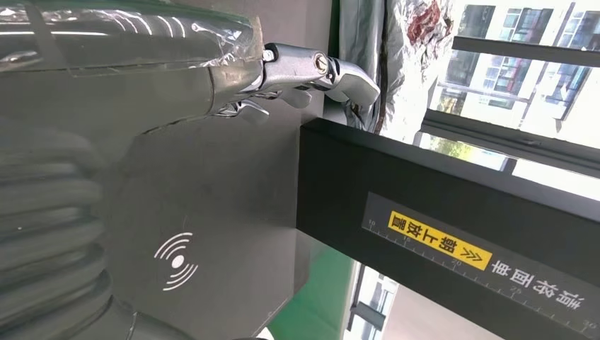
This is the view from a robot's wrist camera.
[INFO] camera depth of pixel [561, 273]: 243 mm
[INFO] camera depth of pixel [522, 302]: 270 mm
[INFO] camera depth of pixel [553, 245]: 239 mm
[INFO] camera depth of pixel [483, 231]: 268 mm
[INFO] camera depth of pixel [477, 217]: 266 mm
